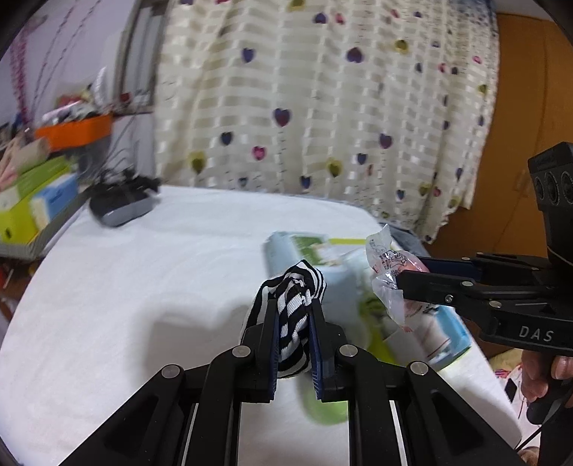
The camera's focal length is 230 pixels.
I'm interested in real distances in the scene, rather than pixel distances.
point-to-point distance pixel (394,82)–pixel (295,334) = 93.8 cm
pixel (158,218) depth from viewpoint = 41.7 cm
the black-and-white striped cloth @ (296,303) depth = 11.2 cm
camera-to-pixel (394,82) distance = 67.3 cm
pixel (380,217)/pixel (295,334) closer to camera = pixel (295,334)
the black-and-white striped cloth @ (296,303) ↔ pixel (204,167) distance = 64.7 cm
pixel (123,111) depth (from camera) = 56.7 cm
pixel (184,109) / pixel (158,218) distance = 33.1 cm
